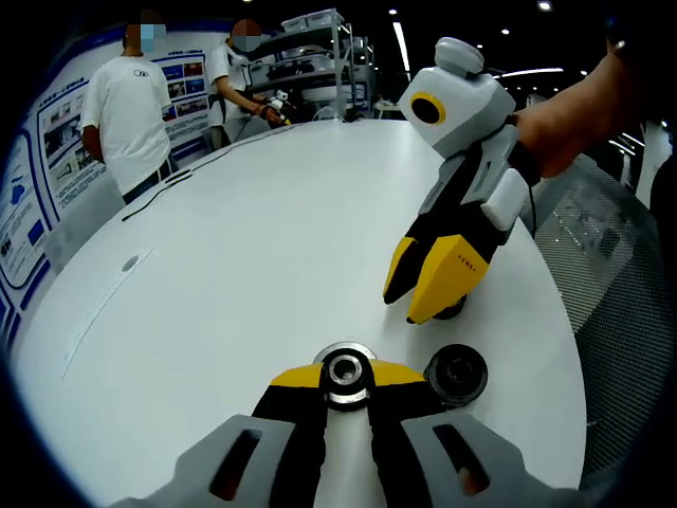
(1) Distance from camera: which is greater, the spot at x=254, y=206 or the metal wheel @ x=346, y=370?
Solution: the spot at x=254, y=206
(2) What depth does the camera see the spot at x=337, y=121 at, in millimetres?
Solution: 1288 millimetres
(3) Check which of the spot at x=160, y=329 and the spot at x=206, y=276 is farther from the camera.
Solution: the spot at x=206, y=276
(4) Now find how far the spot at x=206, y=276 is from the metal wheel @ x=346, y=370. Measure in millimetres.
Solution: 187 millimetres
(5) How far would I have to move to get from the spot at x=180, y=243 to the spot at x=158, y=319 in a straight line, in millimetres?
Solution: 148 millimetres
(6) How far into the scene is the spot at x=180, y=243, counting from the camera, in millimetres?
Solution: 279 millimetres
